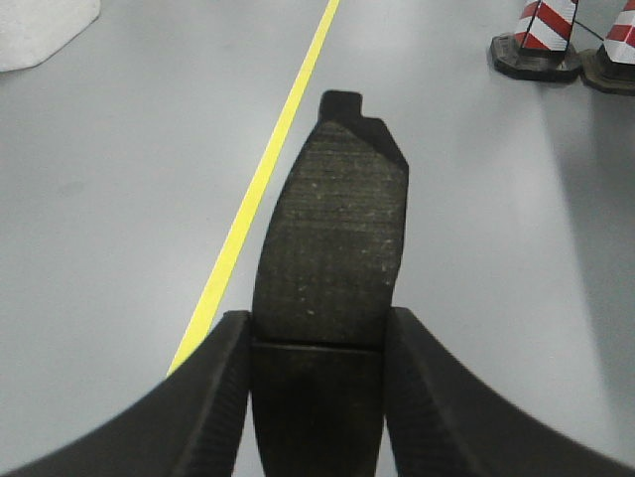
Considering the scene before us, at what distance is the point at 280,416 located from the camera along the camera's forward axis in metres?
0.126

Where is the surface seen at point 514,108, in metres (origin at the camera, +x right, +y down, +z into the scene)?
(0.811, -0.469, 2.028)

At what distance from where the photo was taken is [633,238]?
152.4 centimetres

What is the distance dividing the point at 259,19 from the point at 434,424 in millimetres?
2767

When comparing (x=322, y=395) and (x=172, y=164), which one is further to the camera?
(x=172, y=164)

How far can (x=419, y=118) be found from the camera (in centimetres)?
196.6

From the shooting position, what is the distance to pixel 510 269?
1.424 meters

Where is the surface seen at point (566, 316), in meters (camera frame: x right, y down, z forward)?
(0.662, 0.249, 1.315)

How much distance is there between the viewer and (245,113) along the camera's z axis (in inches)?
77.30

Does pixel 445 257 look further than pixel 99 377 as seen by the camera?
Yes

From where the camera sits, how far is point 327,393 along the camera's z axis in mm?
124

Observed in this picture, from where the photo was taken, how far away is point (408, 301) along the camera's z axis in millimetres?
1332

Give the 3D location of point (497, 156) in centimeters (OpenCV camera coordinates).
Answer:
(66.0, -24.3, 180.1)

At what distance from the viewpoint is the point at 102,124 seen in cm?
189.1

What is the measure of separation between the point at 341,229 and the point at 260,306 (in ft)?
0.092

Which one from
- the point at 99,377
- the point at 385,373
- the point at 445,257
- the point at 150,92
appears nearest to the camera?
the point at 385,373

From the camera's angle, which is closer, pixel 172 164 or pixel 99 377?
pixel 99 377

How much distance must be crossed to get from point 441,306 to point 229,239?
0.638 meters

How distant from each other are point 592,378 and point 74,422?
1198 mm

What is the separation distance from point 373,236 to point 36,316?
138.9 centimetres

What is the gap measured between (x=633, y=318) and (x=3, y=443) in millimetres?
1545

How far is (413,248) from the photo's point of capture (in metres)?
1.469

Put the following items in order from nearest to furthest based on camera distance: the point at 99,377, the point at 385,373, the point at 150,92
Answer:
1. the point at 385,373
2. the point at 99,377
3. the point at 150,92
